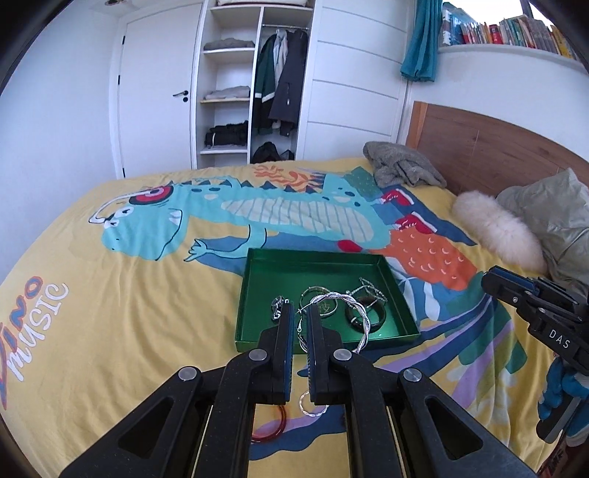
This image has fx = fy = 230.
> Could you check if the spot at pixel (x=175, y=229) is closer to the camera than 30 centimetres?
no
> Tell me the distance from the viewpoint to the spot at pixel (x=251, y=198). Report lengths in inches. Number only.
28.4
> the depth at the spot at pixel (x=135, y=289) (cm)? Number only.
35.7
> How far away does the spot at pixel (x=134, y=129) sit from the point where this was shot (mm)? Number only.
1517
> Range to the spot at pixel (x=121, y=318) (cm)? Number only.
30.3
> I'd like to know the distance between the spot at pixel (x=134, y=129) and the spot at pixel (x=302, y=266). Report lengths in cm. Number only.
226.0
